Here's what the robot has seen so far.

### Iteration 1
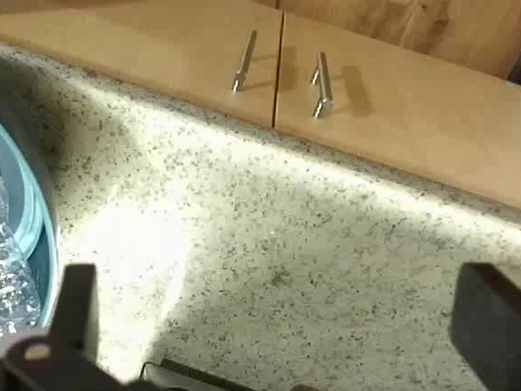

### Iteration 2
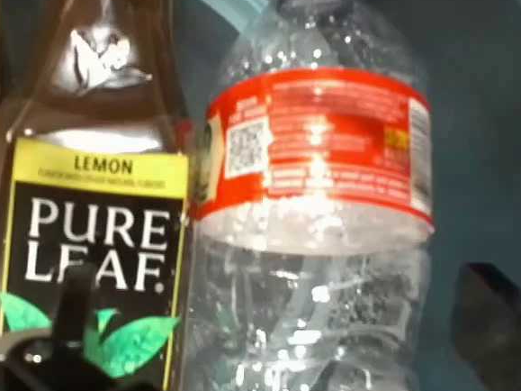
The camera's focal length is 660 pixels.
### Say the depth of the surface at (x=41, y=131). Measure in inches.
Its depth is about 7.1 inches.

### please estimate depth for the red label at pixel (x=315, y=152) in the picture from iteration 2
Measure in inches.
6.8 inches, roughly.

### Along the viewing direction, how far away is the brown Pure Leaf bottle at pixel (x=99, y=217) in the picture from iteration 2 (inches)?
It's about 7.1 inches away.

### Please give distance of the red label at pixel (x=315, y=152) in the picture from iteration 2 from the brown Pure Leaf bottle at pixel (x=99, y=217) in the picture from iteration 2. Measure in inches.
That's roughly 2.4 inches.

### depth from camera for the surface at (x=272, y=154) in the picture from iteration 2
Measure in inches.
Around 6.9 inches.

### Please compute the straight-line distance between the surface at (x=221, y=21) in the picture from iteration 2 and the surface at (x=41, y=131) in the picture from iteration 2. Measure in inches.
Somewhere around 3.6 inches.

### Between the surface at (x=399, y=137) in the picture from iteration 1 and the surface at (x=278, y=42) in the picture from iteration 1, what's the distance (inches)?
~12.5 inches

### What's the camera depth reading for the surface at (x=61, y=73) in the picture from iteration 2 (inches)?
Close to 7.3 inches.

